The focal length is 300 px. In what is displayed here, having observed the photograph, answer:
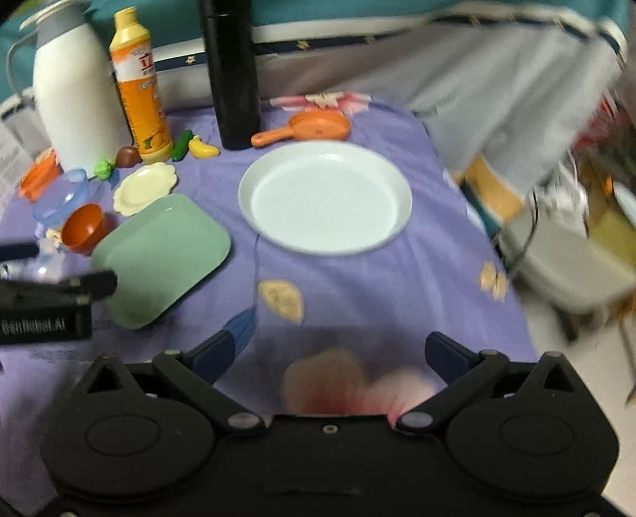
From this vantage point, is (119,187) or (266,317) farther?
(119,187)

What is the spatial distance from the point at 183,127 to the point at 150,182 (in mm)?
140

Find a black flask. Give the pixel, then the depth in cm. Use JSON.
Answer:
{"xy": [233, 72], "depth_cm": 28.3}

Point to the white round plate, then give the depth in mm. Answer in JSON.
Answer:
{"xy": [326, 199], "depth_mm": 295}

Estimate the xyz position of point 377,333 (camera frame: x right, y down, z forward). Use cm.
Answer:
(3.5, 5.3, 21.0)

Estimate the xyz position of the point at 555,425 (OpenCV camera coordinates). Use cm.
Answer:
(4.9, 3.6, 4.2)

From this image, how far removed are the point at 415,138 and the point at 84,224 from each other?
0.444 metres

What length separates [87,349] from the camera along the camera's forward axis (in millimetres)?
192

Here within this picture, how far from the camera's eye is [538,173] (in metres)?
0.335

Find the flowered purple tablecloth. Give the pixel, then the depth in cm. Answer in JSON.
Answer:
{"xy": [429, 278], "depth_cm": 24.0}

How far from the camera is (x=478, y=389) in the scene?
0.209 ft

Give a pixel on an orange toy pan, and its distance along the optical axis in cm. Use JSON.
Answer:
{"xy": [314, 125], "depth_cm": 36.6}

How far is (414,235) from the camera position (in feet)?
0.884

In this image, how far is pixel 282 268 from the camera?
0.244 meters

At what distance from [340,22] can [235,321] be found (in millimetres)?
367

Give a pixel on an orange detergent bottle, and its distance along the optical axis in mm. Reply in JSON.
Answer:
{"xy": [139, 88], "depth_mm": 259}

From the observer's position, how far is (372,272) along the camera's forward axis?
24.3cm

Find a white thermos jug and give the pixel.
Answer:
(76, 92)

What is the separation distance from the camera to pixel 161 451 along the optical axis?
40mm

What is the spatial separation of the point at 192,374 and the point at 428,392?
6.50 inches

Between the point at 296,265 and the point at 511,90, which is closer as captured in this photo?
the point at 296,265

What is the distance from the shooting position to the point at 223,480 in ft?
0.123

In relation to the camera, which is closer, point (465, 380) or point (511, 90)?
point (465, 380)
